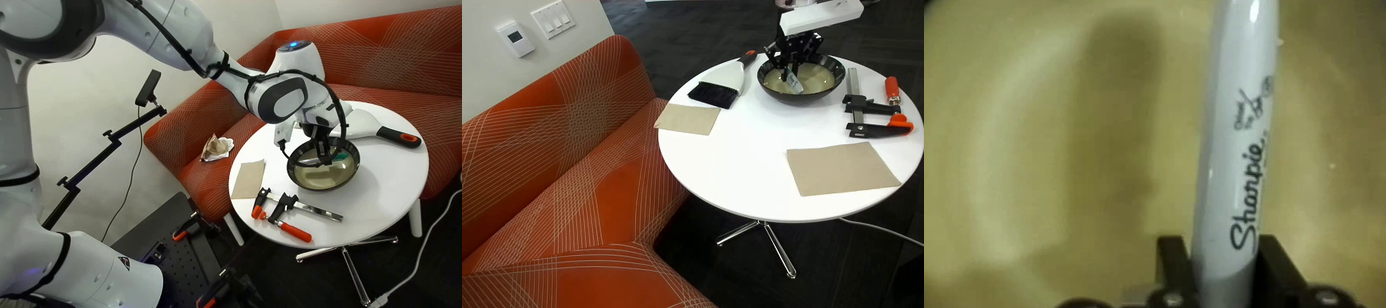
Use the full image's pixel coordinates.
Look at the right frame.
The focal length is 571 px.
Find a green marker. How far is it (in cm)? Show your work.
Pixel: (1235, 162)
Endpoints: (1199, 164), (1266, 171)
Span in pixels = √((1266 − 1199)² + (171 − 164)²) = 67 px
True span ≈ 1.7 cm
Distance = focal length × true span / span in pixels = 571 × 1.7 / 67 = 14.5 cm
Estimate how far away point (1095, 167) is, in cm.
17.9
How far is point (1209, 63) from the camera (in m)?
0.145
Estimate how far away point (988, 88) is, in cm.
16.4
